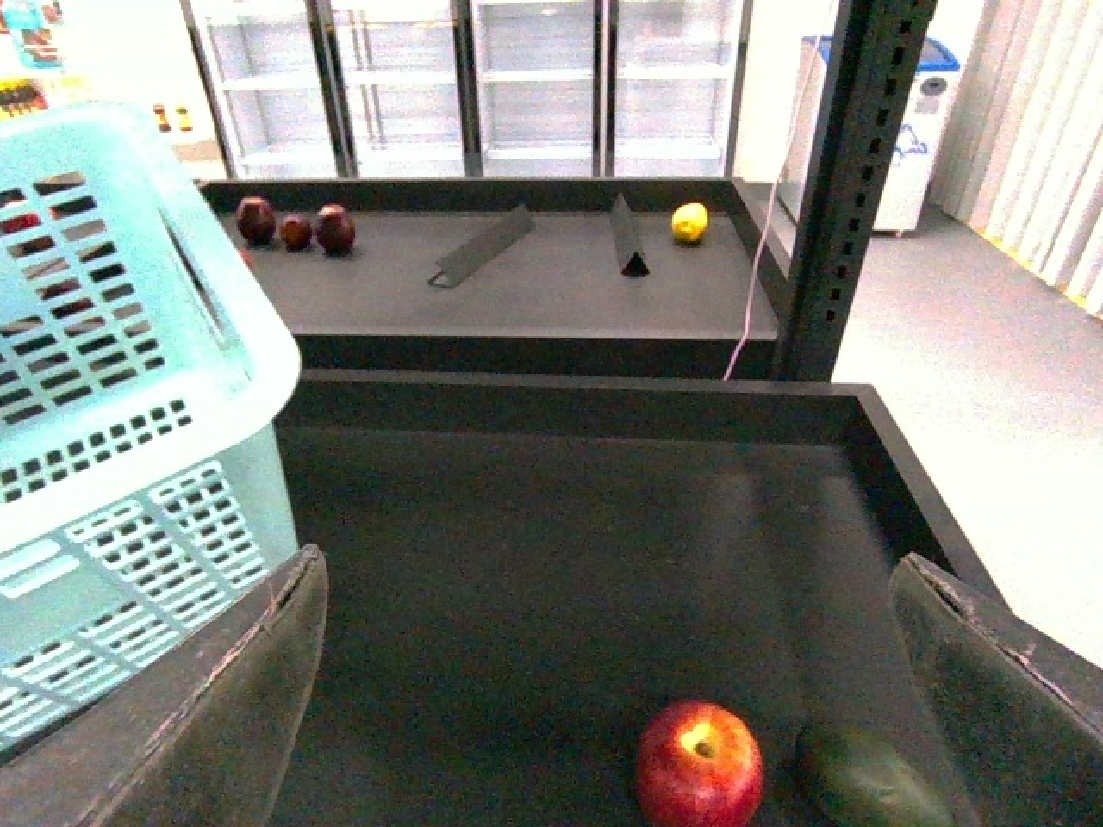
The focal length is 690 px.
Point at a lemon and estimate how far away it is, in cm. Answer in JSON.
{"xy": [690, 223], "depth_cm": 131.1}
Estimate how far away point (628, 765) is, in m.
0.47
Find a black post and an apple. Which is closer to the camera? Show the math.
Black post: at (853, 192), depth ≈ 67.5 cm
Apple: at (702, 765), depth ≈ 42.2 cm
Compare the depths: 42.2 < 67.5
Closer to the camera: apple
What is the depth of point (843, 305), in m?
0.76
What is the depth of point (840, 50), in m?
0.63
